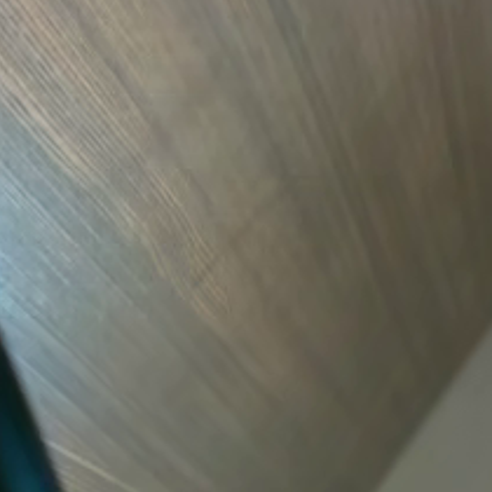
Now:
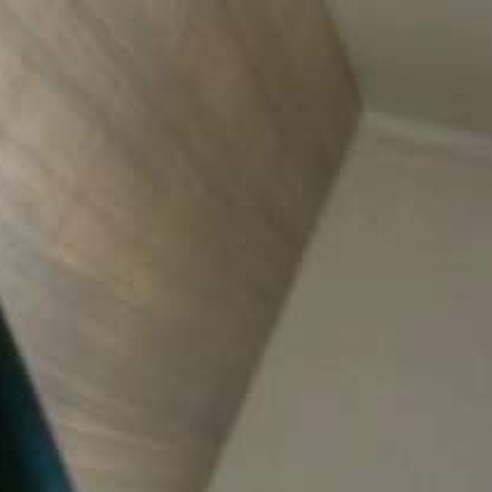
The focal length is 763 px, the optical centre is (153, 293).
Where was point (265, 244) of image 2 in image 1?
[419, 352]
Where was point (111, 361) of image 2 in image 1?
[221, 443]
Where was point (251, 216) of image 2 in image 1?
[412, 316]
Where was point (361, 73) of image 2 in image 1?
out of view
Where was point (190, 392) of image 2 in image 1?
out of view
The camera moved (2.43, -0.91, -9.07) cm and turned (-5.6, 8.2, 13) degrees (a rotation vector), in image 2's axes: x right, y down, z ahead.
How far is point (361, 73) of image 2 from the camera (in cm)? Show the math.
Match in image 1: out of view, so can't triangulate
Estimated depth: about 89.6 cm
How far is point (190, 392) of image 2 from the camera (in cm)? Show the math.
Match in image 1: out of view, so can't triangulate
Estimated depth: about 82.9 cm
